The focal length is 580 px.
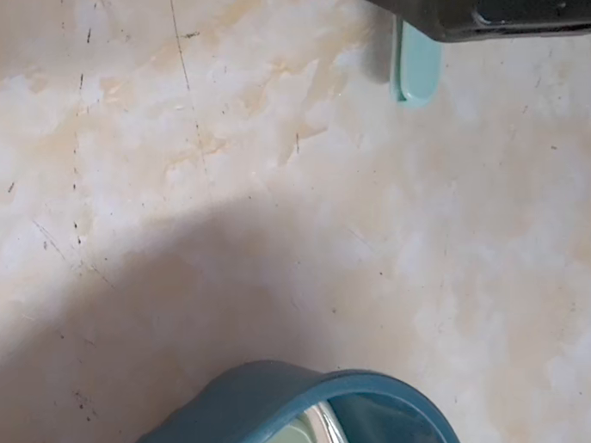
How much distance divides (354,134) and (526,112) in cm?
10.1

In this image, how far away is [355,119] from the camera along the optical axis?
265 millimetres

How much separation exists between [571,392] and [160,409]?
0.23 m

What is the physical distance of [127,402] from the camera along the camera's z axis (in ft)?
0.70

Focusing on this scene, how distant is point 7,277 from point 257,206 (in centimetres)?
10.3

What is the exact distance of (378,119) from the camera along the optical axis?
0.892 feet

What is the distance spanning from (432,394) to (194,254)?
0.14m

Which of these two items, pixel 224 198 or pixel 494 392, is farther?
pixel 494 392

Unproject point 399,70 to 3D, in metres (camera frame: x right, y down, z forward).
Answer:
(0.041, -0.062, 0.272)

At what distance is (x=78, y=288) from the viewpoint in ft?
0.65

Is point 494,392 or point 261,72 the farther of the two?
point 494,392

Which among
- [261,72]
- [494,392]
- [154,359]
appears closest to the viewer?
[154,359]

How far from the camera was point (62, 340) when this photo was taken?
197mm

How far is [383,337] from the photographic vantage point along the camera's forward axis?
278 mm

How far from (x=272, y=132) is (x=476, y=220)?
0.12m

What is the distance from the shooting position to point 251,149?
0.24m

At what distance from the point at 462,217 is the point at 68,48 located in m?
0.20

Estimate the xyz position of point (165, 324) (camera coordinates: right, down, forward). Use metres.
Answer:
(-0.051, 0.037, 0.219)

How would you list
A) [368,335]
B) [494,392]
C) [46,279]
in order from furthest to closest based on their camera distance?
[494,392], [368,335], [46,279]

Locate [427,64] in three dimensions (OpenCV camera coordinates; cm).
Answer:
(5.3, -6.5, 27.8)

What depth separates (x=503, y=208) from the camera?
315 millimetres

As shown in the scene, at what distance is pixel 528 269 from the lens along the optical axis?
1.071 ft
